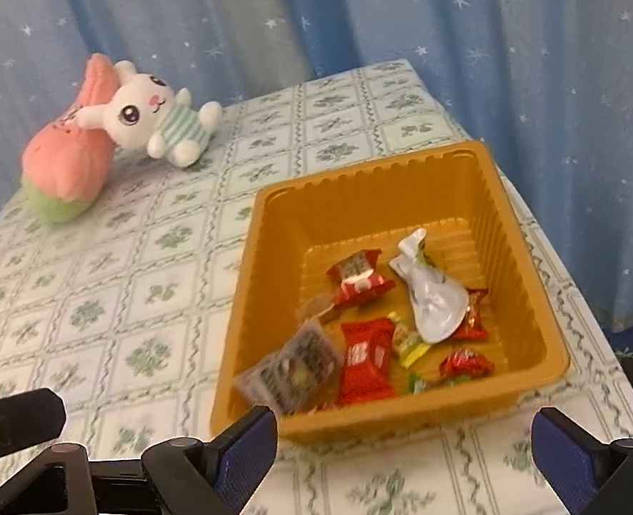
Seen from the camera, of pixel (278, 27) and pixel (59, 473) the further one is pixel (278, 27).
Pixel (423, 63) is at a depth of 89 cm.
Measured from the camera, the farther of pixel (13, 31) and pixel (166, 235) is pixel (13, 31).
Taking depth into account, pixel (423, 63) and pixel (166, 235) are 54 cm apart.
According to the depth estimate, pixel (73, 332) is 54 cm from the camera.
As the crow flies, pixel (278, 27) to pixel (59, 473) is 84 cm.
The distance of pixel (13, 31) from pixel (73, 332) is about 81 cm.
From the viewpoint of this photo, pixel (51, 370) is 51 cm away.
